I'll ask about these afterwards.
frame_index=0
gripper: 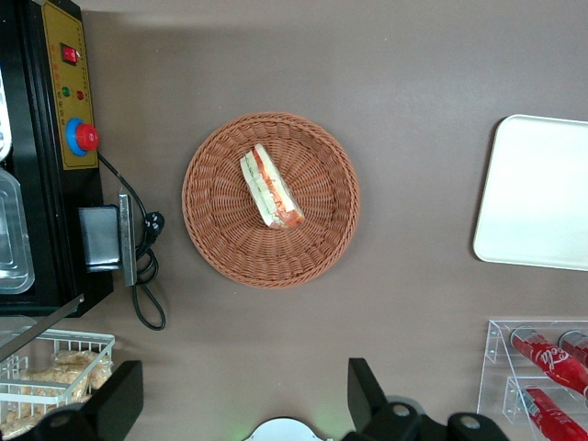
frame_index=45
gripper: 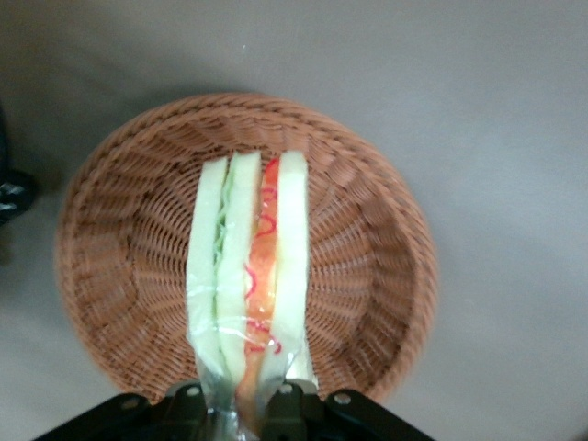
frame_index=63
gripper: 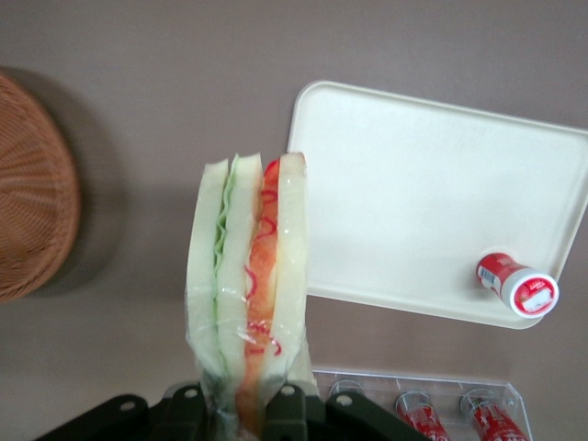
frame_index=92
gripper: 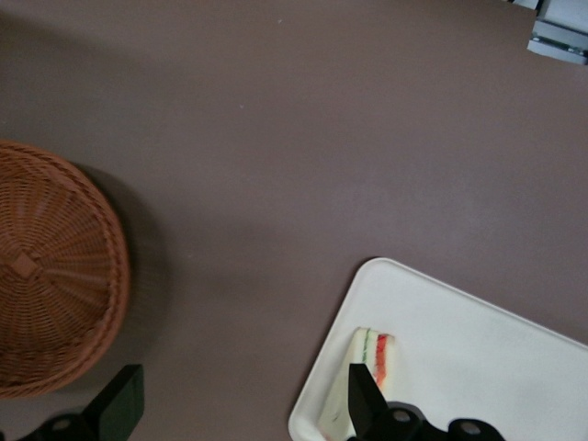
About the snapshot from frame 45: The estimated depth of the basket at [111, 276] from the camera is 30.3 cm.
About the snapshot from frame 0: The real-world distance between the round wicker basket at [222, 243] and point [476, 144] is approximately 47.7 cm.
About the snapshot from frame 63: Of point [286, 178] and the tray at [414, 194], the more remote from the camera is the tray at [414, 194].
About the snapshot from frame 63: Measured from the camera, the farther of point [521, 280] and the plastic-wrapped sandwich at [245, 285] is point [521, 280].
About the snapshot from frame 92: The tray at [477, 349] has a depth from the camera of 43.8 cm.
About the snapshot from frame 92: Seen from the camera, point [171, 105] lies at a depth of 43.2 cm.
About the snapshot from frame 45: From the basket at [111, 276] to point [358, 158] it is 22.8 cm.
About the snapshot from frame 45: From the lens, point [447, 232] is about 29.6 cm away.
